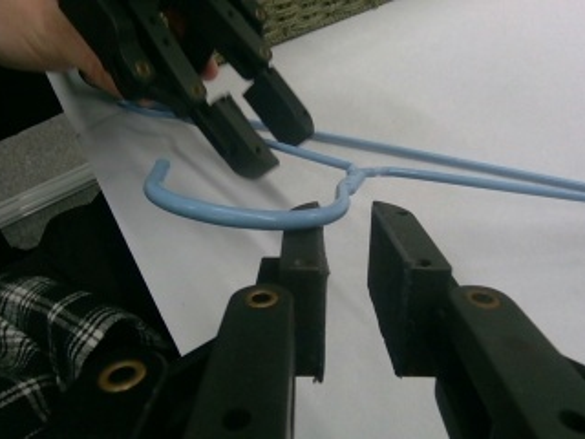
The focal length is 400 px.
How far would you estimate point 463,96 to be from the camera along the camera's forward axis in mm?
286

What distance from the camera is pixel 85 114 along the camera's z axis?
305 mm

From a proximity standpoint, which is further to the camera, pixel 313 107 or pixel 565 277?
pixel 313 107

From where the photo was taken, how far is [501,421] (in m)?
0.048

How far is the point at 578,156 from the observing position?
24.3 centimetres

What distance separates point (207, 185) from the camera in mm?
252

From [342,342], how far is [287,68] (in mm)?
228

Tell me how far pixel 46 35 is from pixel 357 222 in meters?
0.192

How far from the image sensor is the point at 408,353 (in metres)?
0.076

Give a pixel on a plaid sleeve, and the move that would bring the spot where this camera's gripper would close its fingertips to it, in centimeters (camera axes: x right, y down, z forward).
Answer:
[4,330], offset (-19.1, 6.2, 14.0)

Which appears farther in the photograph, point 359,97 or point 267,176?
point 359,97

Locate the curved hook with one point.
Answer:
(236, 216)

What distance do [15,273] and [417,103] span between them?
13.40 inches

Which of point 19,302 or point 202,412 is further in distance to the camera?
point 19,302

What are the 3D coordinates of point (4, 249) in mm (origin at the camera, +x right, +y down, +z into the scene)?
(-274, 29, 387)

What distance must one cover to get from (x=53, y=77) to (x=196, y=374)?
1.181 feet

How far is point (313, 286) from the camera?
77 millimetres

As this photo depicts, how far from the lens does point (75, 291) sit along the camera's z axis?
10.28 inches

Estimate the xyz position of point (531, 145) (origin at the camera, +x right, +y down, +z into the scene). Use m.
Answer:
(0.156, -0.048, 0.252)
